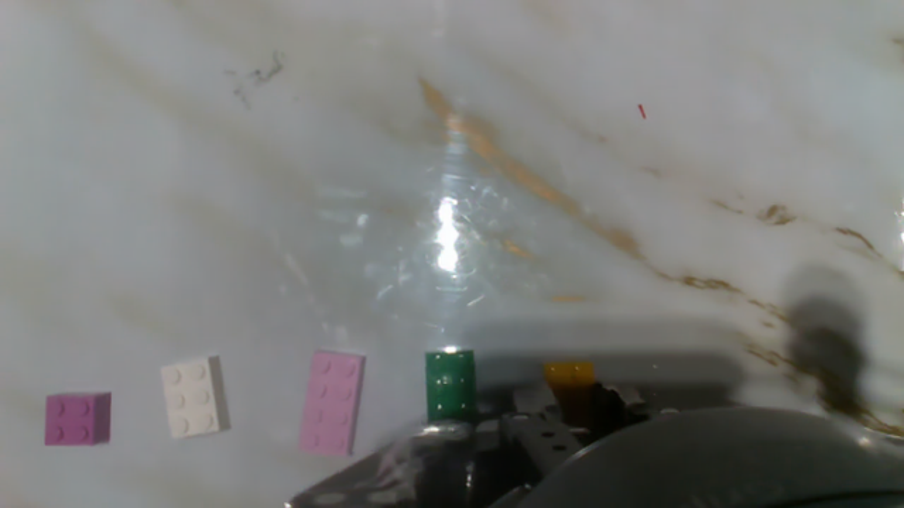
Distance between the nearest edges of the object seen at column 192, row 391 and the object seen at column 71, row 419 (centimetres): 2.1cm
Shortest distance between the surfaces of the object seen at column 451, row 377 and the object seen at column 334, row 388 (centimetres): 2.0cm
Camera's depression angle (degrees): 85 degrees
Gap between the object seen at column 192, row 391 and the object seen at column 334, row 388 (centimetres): 2.5cm
